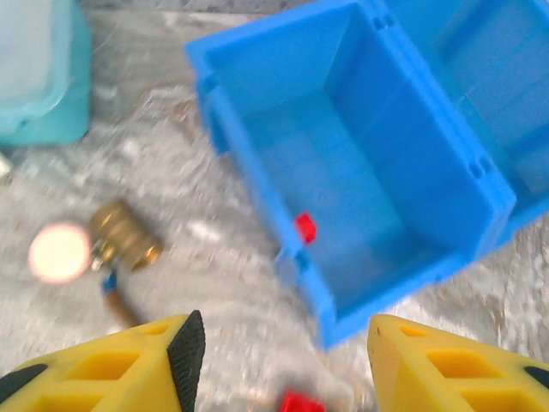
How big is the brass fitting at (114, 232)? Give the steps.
Real size ~ 6.0 cm
Edges: (96, 212), (145, 266)
Size in the image = sqrt((145 - 96)**2 + (266 - 212)**2) = 73 px
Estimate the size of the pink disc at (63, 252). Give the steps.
Real size ~ 4.9 cm
Edges: (29, 252), (90, 252)
Size in the image = 90 - 29 = 61 px
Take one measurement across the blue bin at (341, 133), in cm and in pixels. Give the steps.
Real size ~ 24.0 cm
Edges: (273, 16), (425, 285)
Size in the image = sqrt((425 - 273)**2 + (285 - 16)**2) = 309 px
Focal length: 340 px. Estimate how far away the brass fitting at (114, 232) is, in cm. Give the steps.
Distance from the camera = focal length * real size / size in the image = 340 * 6.0 / 73 = 27.9 cm
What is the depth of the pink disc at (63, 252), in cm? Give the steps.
Distance from the camera = focal length * real size / size in the image = 340 * 4.9 / 61 = 27.3 cm
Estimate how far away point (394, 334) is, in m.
0.075
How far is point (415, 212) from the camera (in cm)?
31.3
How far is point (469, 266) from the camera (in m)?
0.336
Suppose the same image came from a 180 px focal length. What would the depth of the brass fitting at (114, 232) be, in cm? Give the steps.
Distance from the camera = focal length * real size / size in the image = 180 * 6.0 / 73 = 14.8 cm
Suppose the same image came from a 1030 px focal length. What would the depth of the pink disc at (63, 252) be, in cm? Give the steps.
Distance from the camera = focal length * real size / size in the image = 1030 * 4.9 / 61 = 82.7 cm
